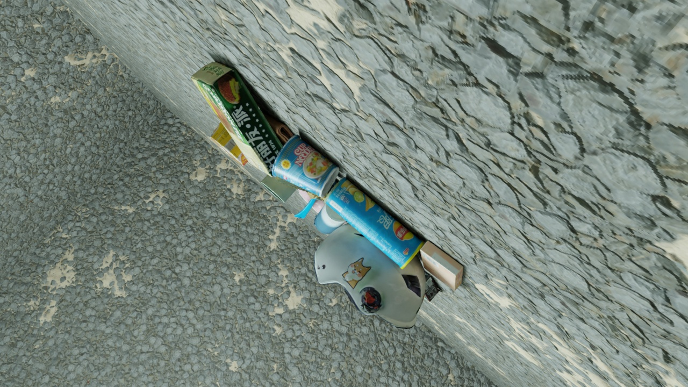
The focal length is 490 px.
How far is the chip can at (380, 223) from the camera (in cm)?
100.0
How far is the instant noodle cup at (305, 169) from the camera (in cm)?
99.2
